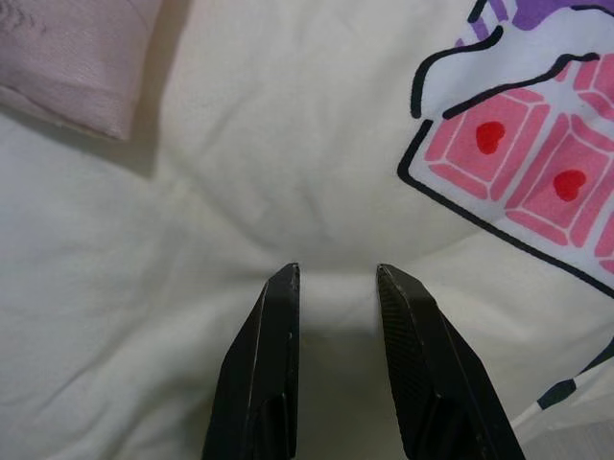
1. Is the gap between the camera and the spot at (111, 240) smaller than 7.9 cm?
Nope.
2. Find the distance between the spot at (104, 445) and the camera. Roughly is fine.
10 cm.
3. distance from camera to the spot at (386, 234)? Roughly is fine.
11 cm.
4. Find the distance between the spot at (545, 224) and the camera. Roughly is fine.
11 cm.
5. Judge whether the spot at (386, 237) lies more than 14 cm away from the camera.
Nope.
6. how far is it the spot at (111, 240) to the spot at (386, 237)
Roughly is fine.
8 cm.
